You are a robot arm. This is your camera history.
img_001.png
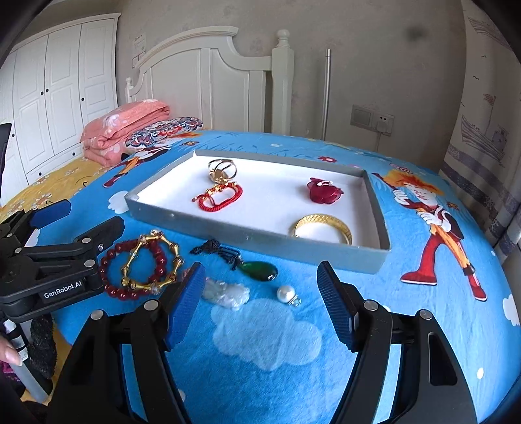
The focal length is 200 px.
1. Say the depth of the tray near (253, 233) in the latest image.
16.7 centimeters
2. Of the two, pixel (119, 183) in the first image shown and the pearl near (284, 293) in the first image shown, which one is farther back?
Pixel (119, 183) in the first image shown
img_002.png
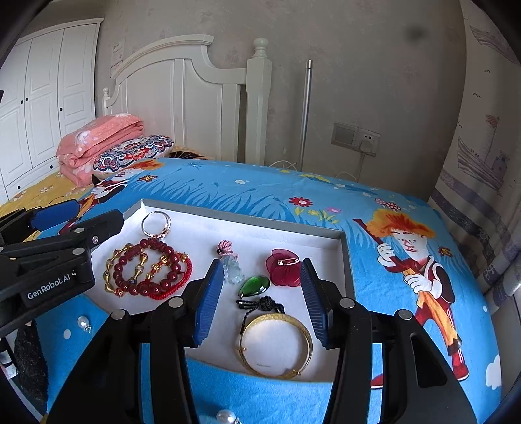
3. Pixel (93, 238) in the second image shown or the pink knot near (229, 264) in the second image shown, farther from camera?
The pink knot near (229, 264) in the second image shown
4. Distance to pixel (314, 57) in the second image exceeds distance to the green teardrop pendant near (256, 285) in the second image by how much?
35.2 centimeters
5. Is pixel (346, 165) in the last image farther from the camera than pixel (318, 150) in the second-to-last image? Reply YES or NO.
YES
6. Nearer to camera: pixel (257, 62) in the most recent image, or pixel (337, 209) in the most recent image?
Pixel (337, 209) in the most recent image
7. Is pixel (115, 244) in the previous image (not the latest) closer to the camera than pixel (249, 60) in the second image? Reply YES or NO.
YES
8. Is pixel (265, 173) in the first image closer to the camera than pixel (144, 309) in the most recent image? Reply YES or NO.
NO
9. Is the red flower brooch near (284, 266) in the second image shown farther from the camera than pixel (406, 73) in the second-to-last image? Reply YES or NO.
NO
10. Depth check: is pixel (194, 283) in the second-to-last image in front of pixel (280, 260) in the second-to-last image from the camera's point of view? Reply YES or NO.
YES
